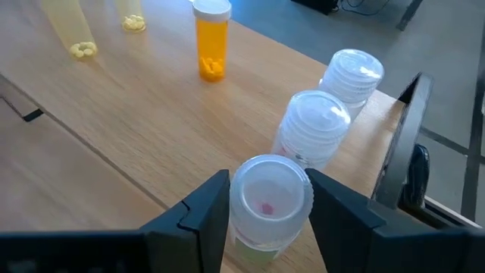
Is it a move to the right to line the TCP up with the orange bottle located at (206, 10)? Answer: No
Please estimate how far the orange bottle located at (206, 10) lies ahead of the gripper tips along its pointing axis. [centimeters] Answer: 8.6cm
